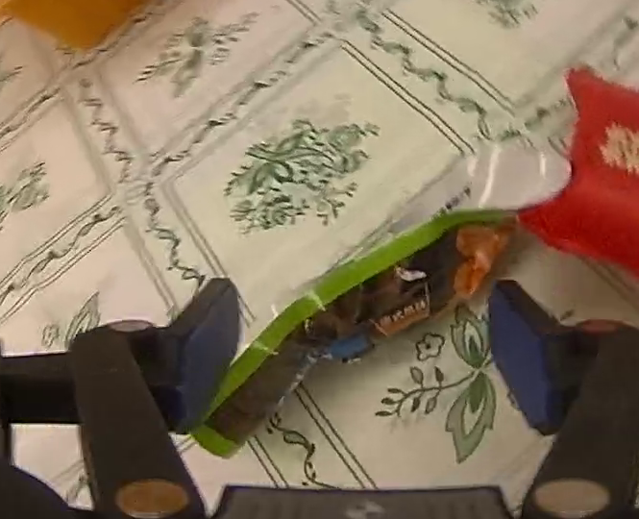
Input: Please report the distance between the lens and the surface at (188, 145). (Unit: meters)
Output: It's about 0.254 meters away.
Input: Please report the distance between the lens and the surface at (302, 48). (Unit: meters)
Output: It's about 0.253 meters away.
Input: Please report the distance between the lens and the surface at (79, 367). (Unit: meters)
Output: It's about 0.092 meters away.
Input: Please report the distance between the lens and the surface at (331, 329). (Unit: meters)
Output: It's about 0.171 meters away.
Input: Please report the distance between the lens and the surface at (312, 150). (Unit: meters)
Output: It's about 0.231 meters away.
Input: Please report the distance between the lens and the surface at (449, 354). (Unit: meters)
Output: It's about 0.185 meters away.
